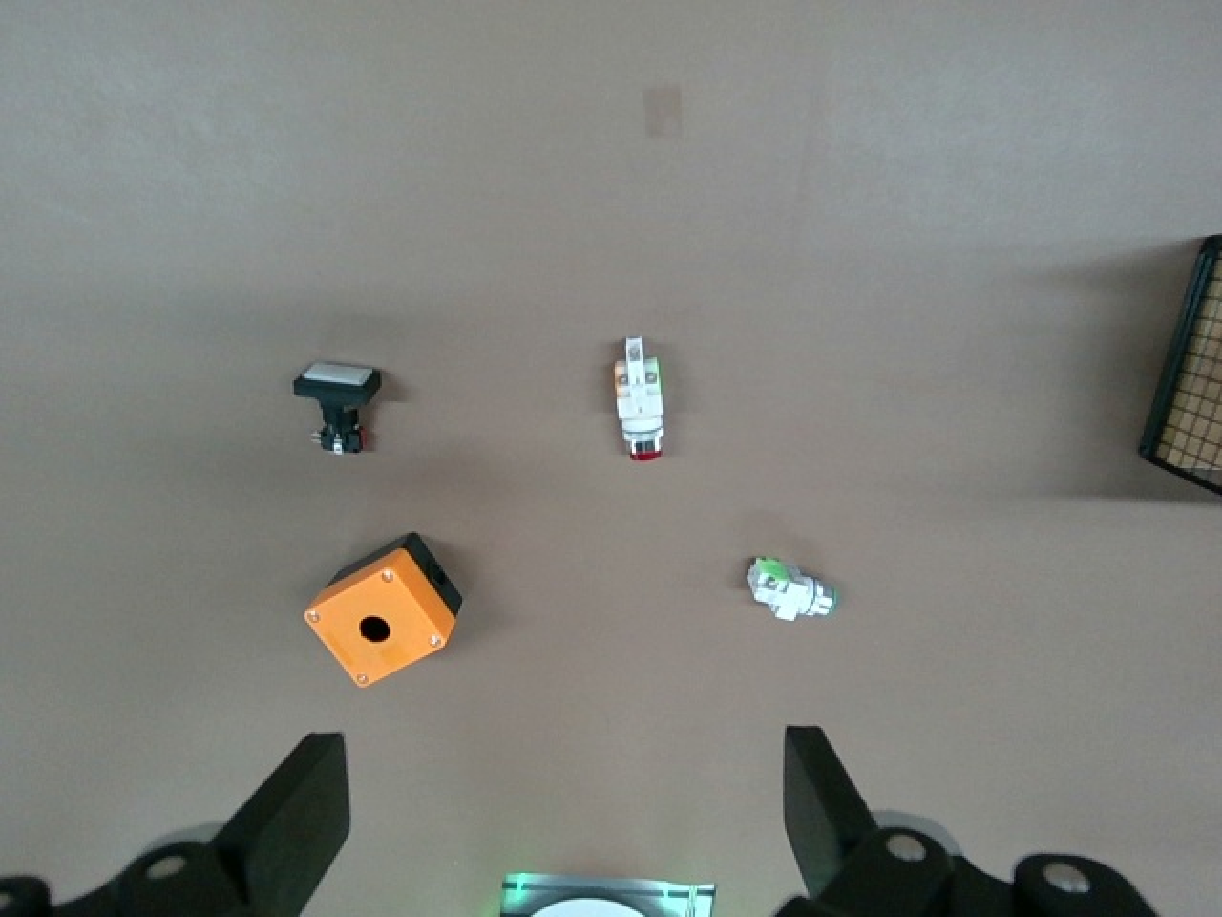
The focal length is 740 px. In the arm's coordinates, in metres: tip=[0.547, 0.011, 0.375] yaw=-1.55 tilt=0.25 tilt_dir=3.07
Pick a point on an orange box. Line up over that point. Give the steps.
Orange box: pixel (384, 616)
Where the gripper would land: (612, 379)
Error right in the picture ~ -0.160 m
Error up in the picture ~ -0.149 m
Picture right, in the arm's axes = (cos(yaw), sin(yaw)) = (cos(-1.55), sin(-1.55)) = (0.021, -1.000)
Picture up, in the arm's axes = (-sin(yaw), cos(yaw)) = (1.000, 0.021)
Move = error right * picture right + error up * picture up = -0.160 * (0.021, -1.000) + (-0.149) * (1.000, 0.021) = (-0.152, 0.157) m
New position = tip + move = (0.547, 0.011) + (-0.152, 0.157) = (0.395, 0.168) m
Distance to move = sqrt((-0.152)**2 + 0.157**2) = 0.219 m
Lined up already (within 0.02 m)? 0.219 >= 0.02, so no
